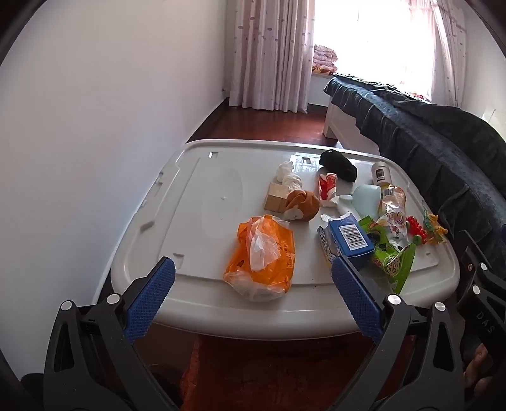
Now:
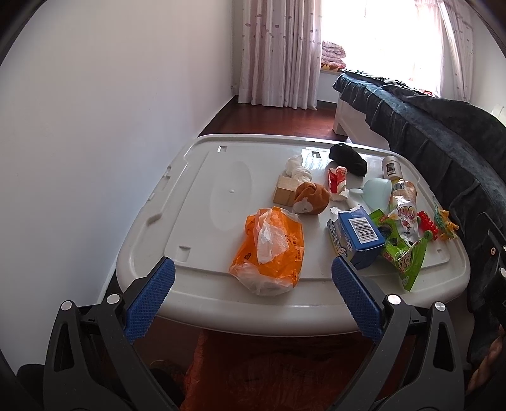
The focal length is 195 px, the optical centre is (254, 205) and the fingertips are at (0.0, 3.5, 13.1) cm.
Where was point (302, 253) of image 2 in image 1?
[293, 260]
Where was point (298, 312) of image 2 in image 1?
[291, 316]
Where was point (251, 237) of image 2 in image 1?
[244, 245]
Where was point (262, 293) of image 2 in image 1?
[255, 299]
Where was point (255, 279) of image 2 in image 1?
[248, 285]
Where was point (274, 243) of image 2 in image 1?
[266, 251]
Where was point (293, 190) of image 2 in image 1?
[283, 198]
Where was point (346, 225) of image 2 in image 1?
[336, 232]
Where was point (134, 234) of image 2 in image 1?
[128, 241]
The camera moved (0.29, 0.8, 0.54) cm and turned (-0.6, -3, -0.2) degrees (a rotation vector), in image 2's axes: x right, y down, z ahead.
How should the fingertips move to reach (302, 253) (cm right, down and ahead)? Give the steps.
Match in image 1: (293, 260)
Lens distortion: small
Corrected for the turn = (293, 260) rotated by (0.6, 3, 0.2) degrees = (303, 259)
Shift in y = 259 - 253 = 6 px, too small to triangulate
Depth ≈ 23.0 cm
Right of the camera ≈ 5.9 cm
Down from the camera ≈ 5.9 cm
Offset = (right, down, depth) - fingertips = (5.9, 5.9, 23.0) - (0.0, 3.5, 13.1) = (5.9, 2.4, 9.9) cm
Between the fingers? no
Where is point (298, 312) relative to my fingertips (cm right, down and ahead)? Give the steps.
Match in image 1: (291, 316)
Lens distortion: too large to triangulate
Depth ≈ 18.9 cm
Right of the camera ≈ 4.9 cm
Down from the camera ≈ 11.9 cm
Offset = (right, down, depth) - fingertips = (4.9, 11.9, 18.9) - (0.0, 3.5, 13.1) = (4.9, 8.4, 5.8) cm
Between the fingers? no
